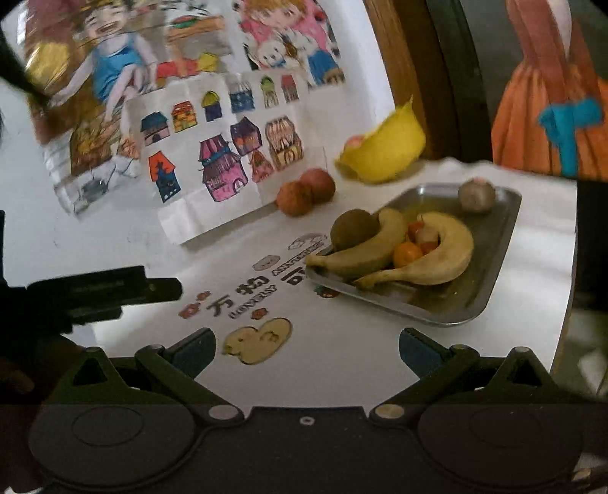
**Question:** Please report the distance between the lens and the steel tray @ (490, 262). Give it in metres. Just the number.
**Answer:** 0.244

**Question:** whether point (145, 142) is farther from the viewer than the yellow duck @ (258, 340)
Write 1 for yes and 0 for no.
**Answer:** 1

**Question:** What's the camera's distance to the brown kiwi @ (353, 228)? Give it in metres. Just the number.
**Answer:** 0.315

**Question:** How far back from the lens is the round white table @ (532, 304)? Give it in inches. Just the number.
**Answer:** 7.6

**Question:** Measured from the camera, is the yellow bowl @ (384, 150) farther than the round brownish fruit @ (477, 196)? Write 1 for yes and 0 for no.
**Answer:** 1

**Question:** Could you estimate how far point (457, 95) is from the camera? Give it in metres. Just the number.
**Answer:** 0.653

